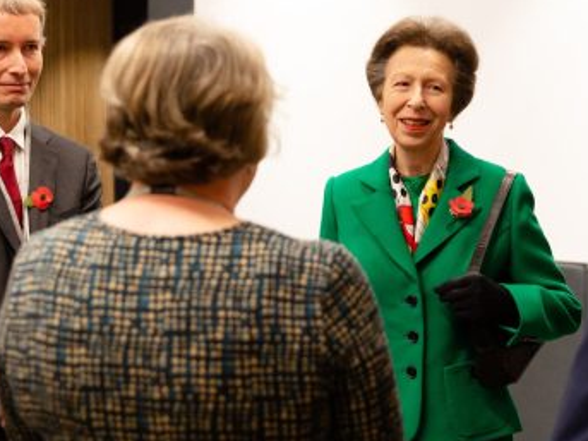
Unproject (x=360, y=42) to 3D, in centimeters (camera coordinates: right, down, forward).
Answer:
(27, -72, 472)

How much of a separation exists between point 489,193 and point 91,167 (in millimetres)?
1244

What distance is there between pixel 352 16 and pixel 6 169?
6.43ft

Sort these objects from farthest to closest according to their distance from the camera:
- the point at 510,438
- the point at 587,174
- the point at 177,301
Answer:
the point at 587,174 > the point at 510,438 > the point at 177,301

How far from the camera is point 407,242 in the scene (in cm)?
265

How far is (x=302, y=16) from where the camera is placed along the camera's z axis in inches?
187

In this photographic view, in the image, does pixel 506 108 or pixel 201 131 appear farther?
pixel 506 108

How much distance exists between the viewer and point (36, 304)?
146cm

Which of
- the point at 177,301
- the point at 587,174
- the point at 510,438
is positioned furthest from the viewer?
the point at 587,174

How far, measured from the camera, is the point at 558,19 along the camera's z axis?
461 centimetres

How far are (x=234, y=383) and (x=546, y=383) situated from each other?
3.65m

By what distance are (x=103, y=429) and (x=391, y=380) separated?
369mm

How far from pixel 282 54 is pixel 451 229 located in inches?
92.2

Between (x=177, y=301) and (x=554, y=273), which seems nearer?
(x=177, y=301)

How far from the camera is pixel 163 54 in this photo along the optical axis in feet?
4.74

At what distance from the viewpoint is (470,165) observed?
8.82 feet

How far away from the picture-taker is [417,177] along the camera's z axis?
2.73 meters

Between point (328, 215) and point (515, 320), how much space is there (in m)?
0.55

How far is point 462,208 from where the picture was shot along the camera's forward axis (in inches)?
102

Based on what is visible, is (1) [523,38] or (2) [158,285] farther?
(1) [523,38]

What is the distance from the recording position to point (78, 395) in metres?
1.44

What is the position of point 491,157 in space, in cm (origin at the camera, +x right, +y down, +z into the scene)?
(82, -26, 480)

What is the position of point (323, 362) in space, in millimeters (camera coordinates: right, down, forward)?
(35, 172, 1409)
